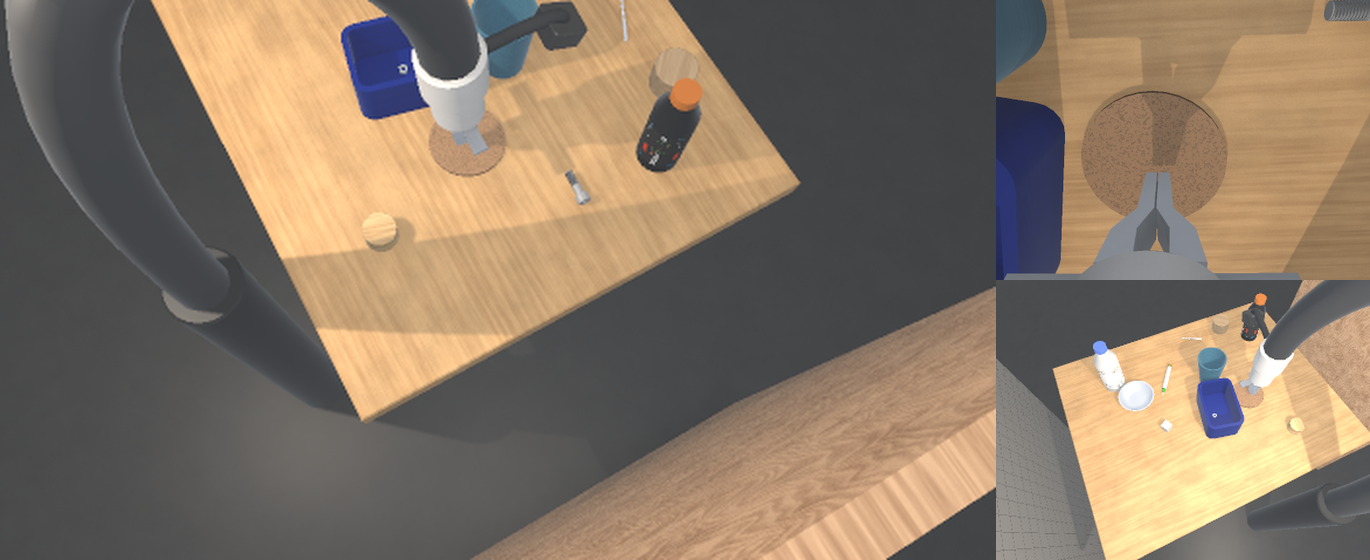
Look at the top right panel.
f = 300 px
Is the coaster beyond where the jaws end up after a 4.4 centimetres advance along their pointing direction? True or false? False.
